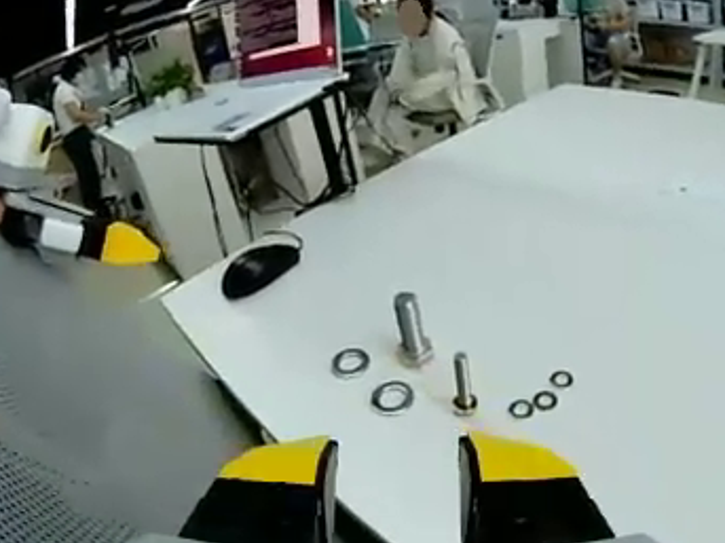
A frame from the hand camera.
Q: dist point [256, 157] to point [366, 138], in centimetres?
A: 69.7 cm
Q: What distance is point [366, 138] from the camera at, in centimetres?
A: 271.1 cm
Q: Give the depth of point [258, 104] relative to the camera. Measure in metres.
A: 0.709 m
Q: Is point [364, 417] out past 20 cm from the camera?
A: Yes
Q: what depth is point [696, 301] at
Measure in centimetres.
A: 34.9 cm
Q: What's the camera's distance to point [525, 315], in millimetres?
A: 402 mm
